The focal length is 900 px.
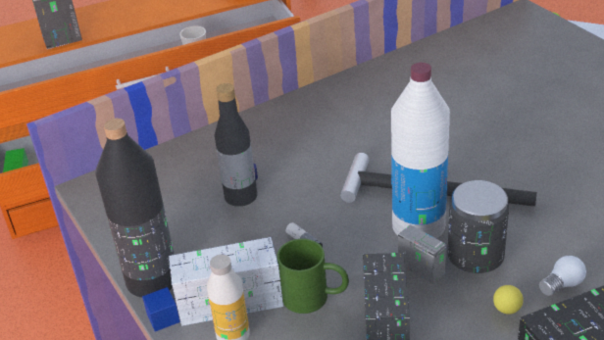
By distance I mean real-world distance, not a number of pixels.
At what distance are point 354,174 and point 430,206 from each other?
0.651 feet

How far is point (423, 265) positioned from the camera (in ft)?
4.62

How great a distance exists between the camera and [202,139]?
5.779 ft

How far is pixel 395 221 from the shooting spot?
1.50 metres

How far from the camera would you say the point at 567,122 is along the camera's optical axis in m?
1.72

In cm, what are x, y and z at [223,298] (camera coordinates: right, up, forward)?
(-11.2, -18.3, 127.9)

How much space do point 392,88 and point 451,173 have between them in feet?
0.98

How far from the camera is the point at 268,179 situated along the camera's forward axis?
164.9cm

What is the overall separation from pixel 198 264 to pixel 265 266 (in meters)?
0.10

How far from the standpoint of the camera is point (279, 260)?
1371mm

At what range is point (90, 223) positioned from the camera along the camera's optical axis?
1.59m

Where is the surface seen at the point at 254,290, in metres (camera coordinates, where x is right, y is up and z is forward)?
(-0.072, -0.183, 1.366)

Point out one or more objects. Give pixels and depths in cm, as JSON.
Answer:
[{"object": "bottle", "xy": [227, 303], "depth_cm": 128.7}, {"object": "bulb", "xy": [564, 274], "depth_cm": 136.3}, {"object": "box", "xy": [588, 337], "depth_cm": 122.9}]

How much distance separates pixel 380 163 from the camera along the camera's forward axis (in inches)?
65.51

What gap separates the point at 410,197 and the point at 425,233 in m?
0.06
